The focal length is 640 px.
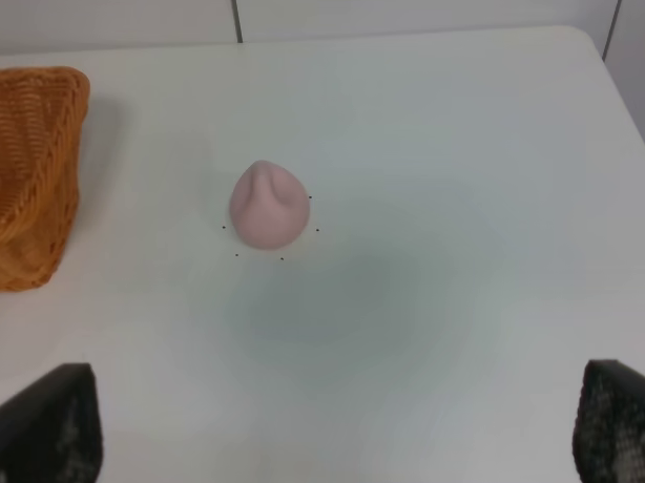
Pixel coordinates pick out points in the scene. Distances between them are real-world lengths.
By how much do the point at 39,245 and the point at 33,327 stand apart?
0.190 feet

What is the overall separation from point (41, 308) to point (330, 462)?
0.24 metres

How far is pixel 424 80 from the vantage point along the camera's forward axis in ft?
2.11

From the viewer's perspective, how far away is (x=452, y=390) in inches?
16.28

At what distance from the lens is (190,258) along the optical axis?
48.9 cm

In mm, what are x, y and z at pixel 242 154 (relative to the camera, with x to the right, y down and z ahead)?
(-71, -77, 569)

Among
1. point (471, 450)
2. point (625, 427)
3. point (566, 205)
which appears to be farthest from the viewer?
point (566, 205)

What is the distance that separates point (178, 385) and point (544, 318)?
0.25 meters

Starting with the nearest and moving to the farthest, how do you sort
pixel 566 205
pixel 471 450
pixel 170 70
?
1. pixel 471 450
2. pixel 566 205
3. pixel 170 70

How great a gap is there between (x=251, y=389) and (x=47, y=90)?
11.87 inches

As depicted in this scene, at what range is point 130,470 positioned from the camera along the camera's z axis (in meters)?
0.38

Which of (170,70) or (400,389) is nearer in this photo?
(400,389)

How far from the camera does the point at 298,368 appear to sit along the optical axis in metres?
0.42

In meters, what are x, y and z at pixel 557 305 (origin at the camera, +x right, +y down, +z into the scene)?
(0.166, 0.045, 0.456)

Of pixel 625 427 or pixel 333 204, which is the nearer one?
pixel 625 427

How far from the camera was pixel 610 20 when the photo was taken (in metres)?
0.70

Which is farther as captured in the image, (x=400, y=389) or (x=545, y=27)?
(x=545, y=27)

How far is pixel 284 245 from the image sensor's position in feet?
1.62

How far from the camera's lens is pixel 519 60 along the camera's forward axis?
659 millimetres

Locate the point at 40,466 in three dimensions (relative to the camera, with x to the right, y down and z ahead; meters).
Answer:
(-0.040, 0.032, 0.092)

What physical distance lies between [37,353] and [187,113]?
0.27m

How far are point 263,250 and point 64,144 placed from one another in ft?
0.54

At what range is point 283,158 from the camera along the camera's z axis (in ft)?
1.84
